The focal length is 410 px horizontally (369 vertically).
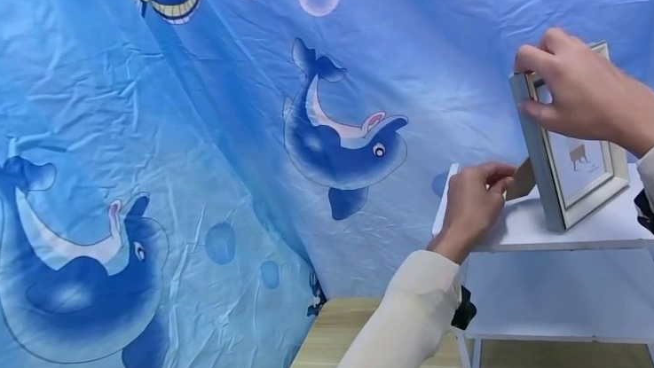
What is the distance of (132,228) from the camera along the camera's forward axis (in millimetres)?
595

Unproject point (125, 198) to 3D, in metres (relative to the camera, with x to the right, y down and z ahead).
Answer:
(-0.250, 0.022, 0.593)

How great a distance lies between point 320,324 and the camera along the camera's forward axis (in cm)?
86.9

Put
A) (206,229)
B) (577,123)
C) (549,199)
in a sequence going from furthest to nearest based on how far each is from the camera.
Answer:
(206,229), (549,199), (577,123)

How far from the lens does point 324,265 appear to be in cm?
89.5

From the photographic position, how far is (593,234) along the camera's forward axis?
0.403 metres

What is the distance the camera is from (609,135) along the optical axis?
283 millimetres

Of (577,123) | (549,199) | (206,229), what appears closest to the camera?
(577,123)

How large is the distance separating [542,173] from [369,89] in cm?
32.8

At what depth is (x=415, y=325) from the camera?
0.337 metres

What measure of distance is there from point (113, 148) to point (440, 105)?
17.36 inches

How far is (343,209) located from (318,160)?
115 millimetres

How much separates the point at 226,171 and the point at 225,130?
0.121 m

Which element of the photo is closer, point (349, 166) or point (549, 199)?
point (549, 199)

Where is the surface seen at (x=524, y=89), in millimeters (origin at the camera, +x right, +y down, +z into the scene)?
(191, -105, 379)

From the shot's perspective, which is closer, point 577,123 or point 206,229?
point 577,123

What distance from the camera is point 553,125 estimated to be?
0.325 metres

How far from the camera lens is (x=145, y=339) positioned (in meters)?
0.569

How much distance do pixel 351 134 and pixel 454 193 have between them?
0.301 m

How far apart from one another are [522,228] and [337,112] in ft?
1.229

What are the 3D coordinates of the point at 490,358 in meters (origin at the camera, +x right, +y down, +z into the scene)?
(0.275, 0.334, 0.653)

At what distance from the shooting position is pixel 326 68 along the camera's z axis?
2.173ft
